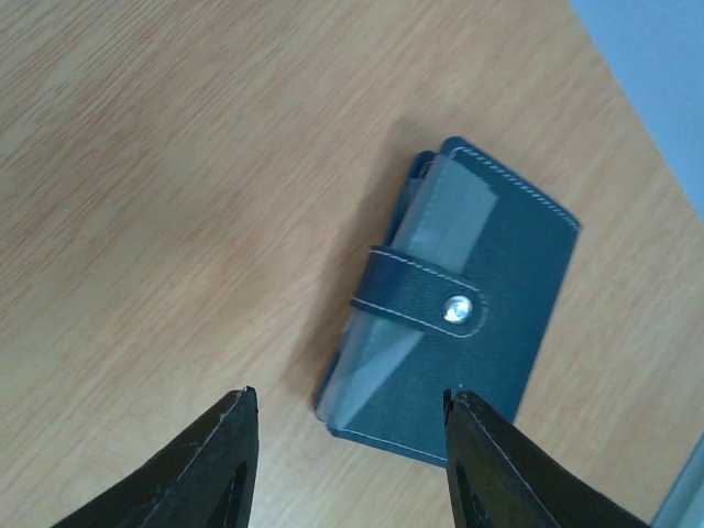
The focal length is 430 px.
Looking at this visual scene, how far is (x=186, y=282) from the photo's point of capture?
0.135 metres

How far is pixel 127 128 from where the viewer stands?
0.127 metres

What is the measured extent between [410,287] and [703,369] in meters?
0.203

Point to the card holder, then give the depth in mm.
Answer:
(457, 347), 148 mm

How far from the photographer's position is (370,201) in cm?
15.6

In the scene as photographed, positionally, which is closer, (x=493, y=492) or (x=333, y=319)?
(x=493, y=492)

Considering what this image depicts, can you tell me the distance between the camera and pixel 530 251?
0.158 m

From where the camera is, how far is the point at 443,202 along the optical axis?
142 millimetres

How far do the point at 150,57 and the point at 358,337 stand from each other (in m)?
0.106

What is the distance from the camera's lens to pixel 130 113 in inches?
5.01

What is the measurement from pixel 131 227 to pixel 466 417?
0.107m

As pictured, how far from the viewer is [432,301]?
0.458 ft

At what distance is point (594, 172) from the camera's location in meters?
0.194

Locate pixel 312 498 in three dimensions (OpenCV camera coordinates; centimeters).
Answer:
(-1.3, 8.5, 15.4)

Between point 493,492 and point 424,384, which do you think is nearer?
point 493,492

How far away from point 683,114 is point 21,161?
27.9 centimetres

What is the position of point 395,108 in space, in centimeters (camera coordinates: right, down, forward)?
(1.7, -5.6, 15.7)
